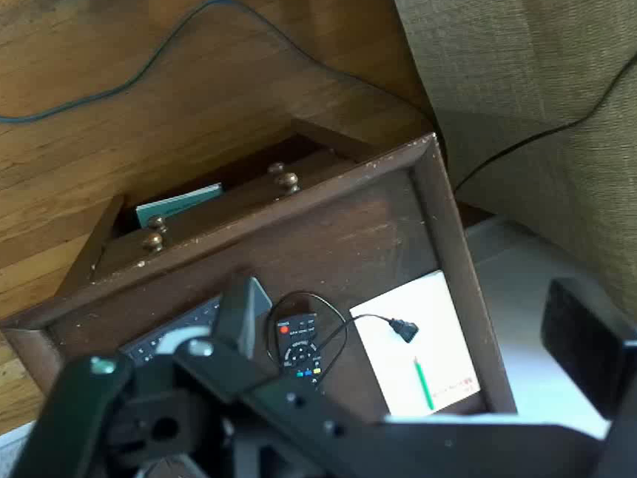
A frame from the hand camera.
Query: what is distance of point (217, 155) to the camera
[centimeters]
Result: Roughly 123.6 cm from the viewpoint.
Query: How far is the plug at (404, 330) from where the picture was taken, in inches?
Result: It's roughly 26.4 in from the lens.
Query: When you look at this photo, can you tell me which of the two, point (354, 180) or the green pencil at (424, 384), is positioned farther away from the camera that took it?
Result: I'd go with the green pencil at (424, 384).
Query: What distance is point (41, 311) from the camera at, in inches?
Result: It's about 21.8 in away.
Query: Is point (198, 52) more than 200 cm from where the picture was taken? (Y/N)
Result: N.
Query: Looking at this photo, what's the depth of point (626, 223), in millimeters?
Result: The camera is 722 mm from point (626, 223).
